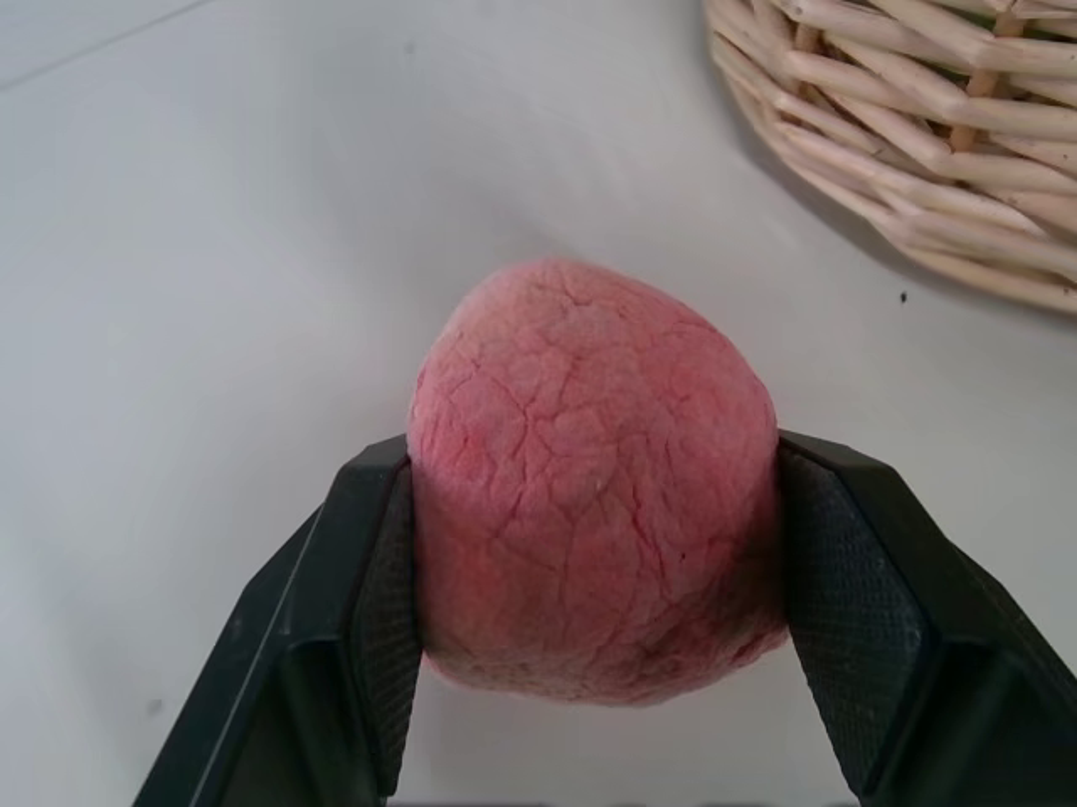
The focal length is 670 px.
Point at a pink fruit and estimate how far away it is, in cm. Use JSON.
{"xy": [593, 436], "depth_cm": 7.5}
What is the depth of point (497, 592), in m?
0.074
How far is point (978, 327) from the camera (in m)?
0.130
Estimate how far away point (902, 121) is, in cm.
12.1
